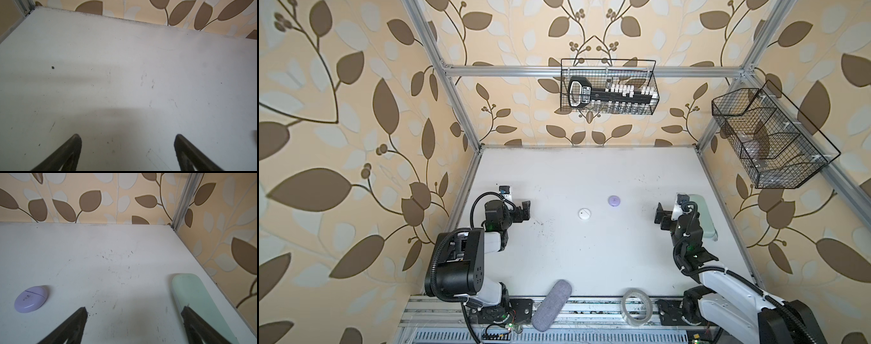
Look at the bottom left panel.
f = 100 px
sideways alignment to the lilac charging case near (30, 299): 201 mm left
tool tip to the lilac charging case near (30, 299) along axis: 80 mm
